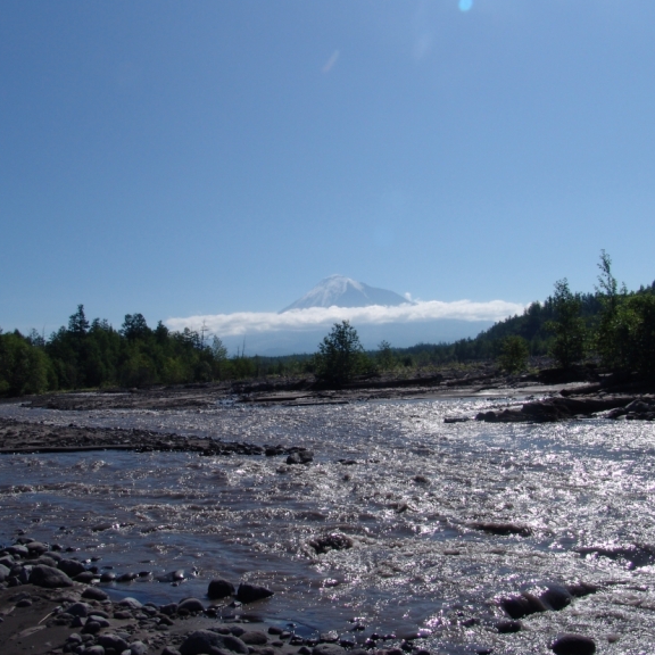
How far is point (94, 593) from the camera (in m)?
8.133
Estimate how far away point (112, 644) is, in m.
6.480
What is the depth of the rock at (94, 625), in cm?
701.2
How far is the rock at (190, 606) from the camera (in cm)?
775.0
